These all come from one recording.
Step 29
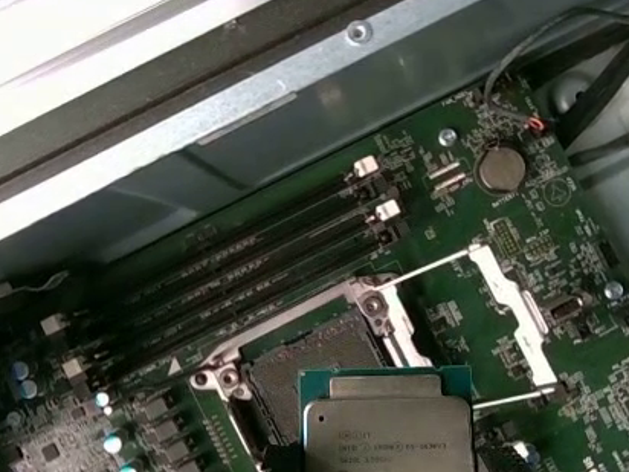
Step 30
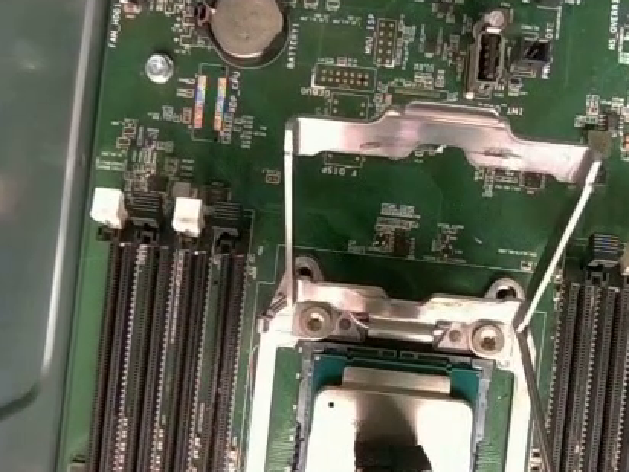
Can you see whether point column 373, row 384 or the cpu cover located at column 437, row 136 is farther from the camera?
Point column 373, row 384.

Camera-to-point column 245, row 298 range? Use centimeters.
16.8 cm.

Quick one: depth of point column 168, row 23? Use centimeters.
17.2 cm.

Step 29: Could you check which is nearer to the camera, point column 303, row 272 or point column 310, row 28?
Point column 310, row 28.

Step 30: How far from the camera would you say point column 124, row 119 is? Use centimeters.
17.2 cm.

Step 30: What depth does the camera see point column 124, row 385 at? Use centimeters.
16.8 cm.

